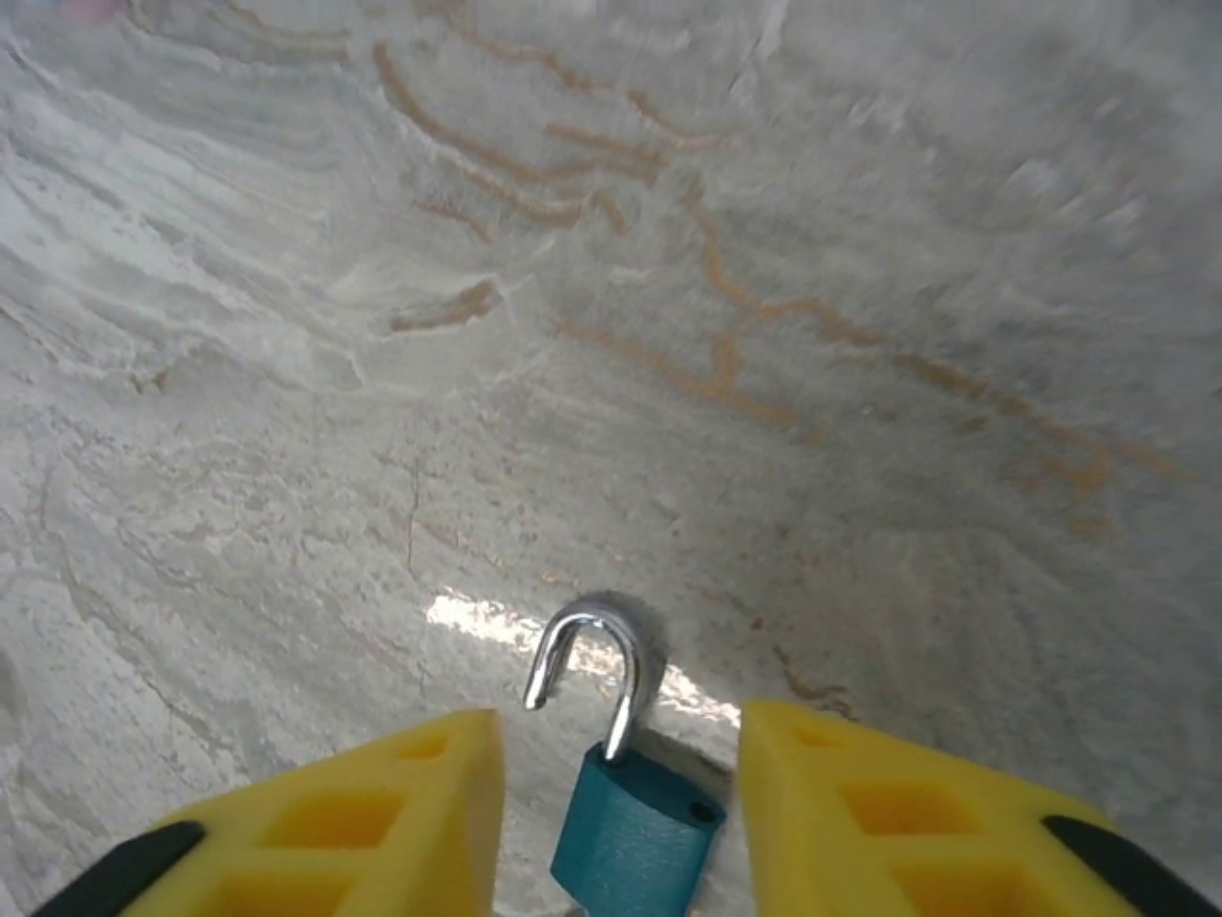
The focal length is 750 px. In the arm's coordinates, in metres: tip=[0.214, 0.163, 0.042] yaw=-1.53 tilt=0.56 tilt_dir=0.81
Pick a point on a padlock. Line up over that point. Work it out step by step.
Padlock: at (640, 843)
Going straight down, the gripper lands at: (697, 664)
Offset right in the picture ≈ -0.006 m
Offset up in the picture ≈ -0.027 m
Picture right, in the arm's axes = (cos(yaw), sin(yaw)) = (cos(-1.53), sin(-1.53)) = (0.041, -0.999)
Picture up, in the arm's axes = (-sin(yaw), cos(yaw)) = (0.999, 0.041)
Move = offset right × picture right + offset up × picture up = -0.006 × (0.041, -0.999) + (-0.027) × (0.999, 0.041) = (-0.027, 0.005) m
New position = tip + move = (0.214, 0.163) + (-0.027, 0.005) = (0.187, 0.168) m
Length of the move = √((-0.027)² + 0.005²) = 0.027 m
Lined up to begin with (within 0.02 m)? 0.027 ≥ 0.02, so no
